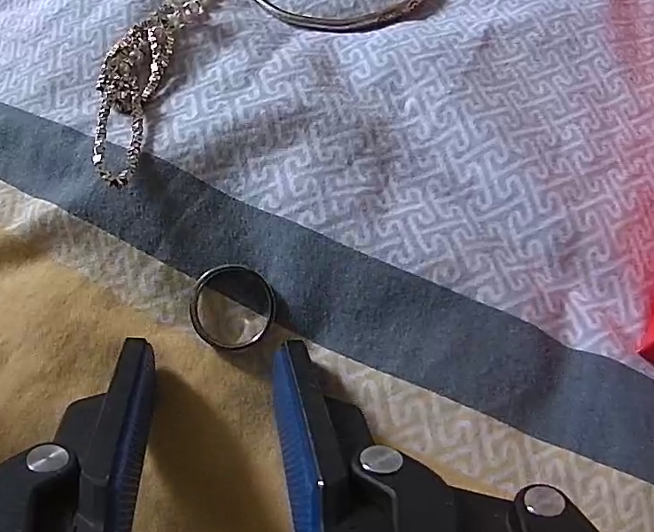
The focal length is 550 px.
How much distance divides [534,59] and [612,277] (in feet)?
0.240

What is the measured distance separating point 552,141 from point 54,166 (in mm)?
145

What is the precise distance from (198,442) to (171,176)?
70 mm

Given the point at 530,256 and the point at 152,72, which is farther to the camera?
the point at 152,72

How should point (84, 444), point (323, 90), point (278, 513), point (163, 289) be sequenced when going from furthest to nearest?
point (323, 90)
point (163, 289)
point (278, 513)
point (84, 444)

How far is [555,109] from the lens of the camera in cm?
15.0

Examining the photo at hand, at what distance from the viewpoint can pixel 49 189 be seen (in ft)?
0.459

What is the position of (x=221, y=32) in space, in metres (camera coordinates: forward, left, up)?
(0.165, 0.033, 0.076)

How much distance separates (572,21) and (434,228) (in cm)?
9.8

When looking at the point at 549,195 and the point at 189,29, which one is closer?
the point at 549,195

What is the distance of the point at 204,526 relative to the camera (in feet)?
0.349

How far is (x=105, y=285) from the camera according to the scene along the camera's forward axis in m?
0.128

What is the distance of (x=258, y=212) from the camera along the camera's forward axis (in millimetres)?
136

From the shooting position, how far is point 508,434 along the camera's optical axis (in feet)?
0.372

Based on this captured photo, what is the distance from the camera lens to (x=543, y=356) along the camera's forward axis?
0.121 m

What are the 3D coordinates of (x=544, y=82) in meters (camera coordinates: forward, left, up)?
(0.154, -0.070, 0.054)

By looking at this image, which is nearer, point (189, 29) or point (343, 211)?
point (343, 211)

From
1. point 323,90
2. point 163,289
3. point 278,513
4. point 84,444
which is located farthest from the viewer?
point 323,90

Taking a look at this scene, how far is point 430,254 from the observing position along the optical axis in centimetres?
13.2

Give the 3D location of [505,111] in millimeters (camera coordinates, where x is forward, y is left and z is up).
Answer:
(149, -53, 43)

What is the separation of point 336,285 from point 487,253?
0.039 meters

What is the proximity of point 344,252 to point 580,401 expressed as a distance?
68 millimetres

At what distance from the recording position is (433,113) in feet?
0.490
